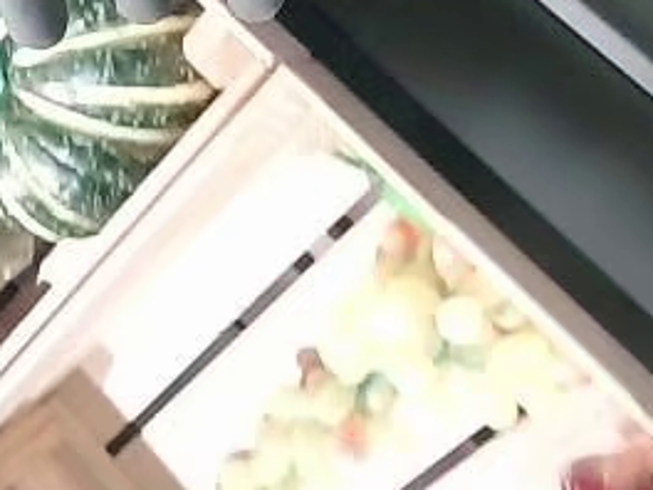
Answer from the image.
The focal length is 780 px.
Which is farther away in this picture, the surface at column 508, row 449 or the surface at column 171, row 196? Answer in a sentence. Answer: When the surface at column 508, row 449 and the surface at column 171, row 196 are compared by camera distance, the farther is the surface at column 508, row 449.
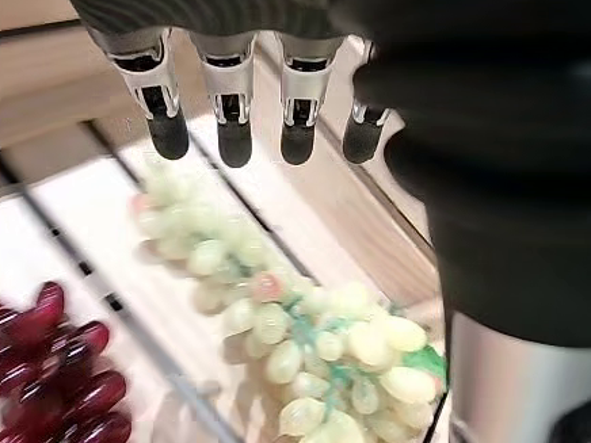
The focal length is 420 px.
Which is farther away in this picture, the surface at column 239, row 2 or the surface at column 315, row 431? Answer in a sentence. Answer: When the surface at column 239, row 2 and the surface at column 315, row 431 are compared by camera distance, the farther is the surface at column 315, row 431.
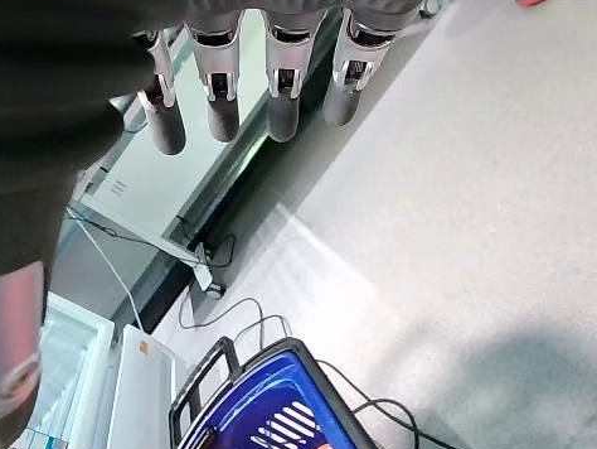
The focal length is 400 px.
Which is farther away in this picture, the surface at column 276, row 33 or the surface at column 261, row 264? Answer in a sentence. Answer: When the surface at column 276, row 33 and the surface at column 261, row 264 are compared by camera distance, the farther is the surface at column 261, row 264.
